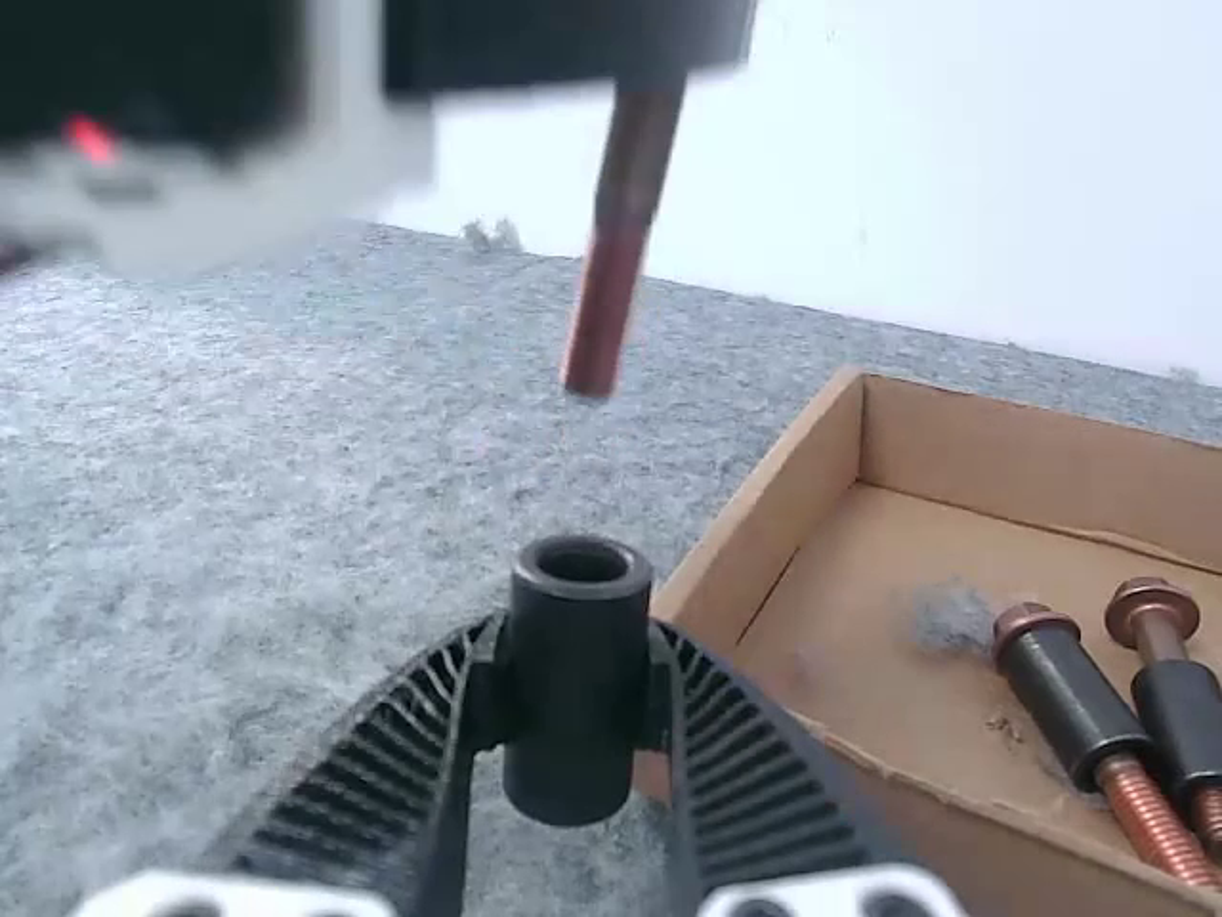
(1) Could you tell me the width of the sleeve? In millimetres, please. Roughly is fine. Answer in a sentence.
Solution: From the image, the width of the sleeve is estimated at 19 millimetres.
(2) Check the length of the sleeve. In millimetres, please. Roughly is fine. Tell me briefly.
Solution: At its longest, the sleeve measures roughly 38 millimetres.
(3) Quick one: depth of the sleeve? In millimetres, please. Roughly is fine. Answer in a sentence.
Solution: The distance between the lens and the sleeve is 107 millimetres.
